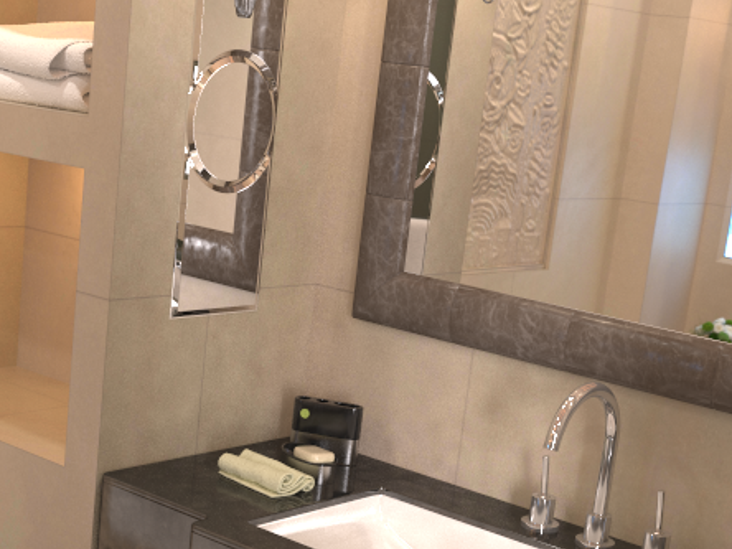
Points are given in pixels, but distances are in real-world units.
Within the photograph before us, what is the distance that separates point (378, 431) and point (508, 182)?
51 cm

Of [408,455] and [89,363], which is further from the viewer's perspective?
[408,455]

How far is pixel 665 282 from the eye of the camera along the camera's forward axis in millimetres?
2210

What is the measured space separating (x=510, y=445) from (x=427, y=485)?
6.2 inches

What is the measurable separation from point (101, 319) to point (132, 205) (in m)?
0.18

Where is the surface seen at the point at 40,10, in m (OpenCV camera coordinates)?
(-0.64, -0.52, 2.91)

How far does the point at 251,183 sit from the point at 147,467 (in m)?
0.51

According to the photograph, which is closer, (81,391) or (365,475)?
(81,391)

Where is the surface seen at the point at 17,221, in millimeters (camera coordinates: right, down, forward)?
(-709, -107, 2959)

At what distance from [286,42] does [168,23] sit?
272mm

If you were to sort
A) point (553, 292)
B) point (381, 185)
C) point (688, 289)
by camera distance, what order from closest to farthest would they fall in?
point (688, 289) < point (553, 292) < point (381, 185)

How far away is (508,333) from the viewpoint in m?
2.36

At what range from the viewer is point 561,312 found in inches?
90.9

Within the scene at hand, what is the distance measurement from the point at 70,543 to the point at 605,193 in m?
1.02

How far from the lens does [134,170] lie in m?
2.27

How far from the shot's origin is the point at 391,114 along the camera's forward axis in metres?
2.49

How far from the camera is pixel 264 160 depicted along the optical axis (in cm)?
249

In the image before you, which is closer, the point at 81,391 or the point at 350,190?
the point at 81,391

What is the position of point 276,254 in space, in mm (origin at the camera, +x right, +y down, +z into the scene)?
(-157, -34, 2559)

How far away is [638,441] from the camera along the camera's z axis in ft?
7.43

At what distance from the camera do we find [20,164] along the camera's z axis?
294cm

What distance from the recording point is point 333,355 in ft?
8.66

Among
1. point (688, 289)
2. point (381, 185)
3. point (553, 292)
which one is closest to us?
point (688, 289)
